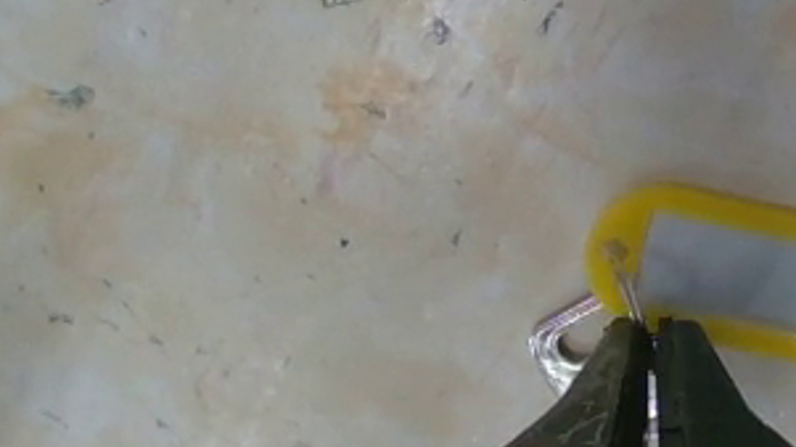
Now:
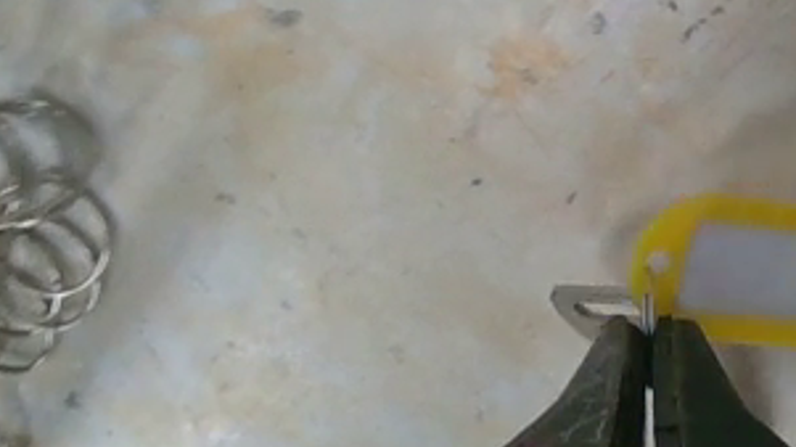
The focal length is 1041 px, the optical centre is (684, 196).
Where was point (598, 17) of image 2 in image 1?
[439, 24]
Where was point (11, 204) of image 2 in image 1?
out of view
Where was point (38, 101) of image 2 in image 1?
out of view
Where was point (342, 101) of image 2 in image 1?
[165, 181]
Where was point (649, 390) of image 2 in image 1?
on the gripper
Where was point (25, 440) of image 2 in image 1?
out of view
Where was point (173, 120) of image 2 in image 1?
out of view
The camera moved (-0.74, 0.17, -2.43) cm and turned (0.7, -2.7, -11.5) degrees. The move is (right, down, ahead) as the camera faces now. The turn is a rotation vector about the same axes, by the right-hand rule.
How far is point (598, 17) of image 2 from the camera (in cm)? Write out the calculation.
Same point in image 1: (439, 24)
Lens distortion: small
With the camera's turn undone = (439, 24) rotated by (-0.7, 2.7, 11.5) degrees = (528, -2)
Disparity in x = 528 - 598 = -70 px
Pixels from centre = 528 - 684 = -156 px
Depth = (focal length * move right - pixels from centre * move ahead) / disparity = (1041 * (-0.74) - (-156) * (-2.43)) / (-70) = (-770.34 - 379.08) / (-70) = -1149.42 / (-70) = 16.4 cm
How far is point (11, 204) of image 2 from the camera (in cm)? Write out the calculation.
Same point in image 1: out of view, so can't triangulate
Depth by eye: about 19.3 cm
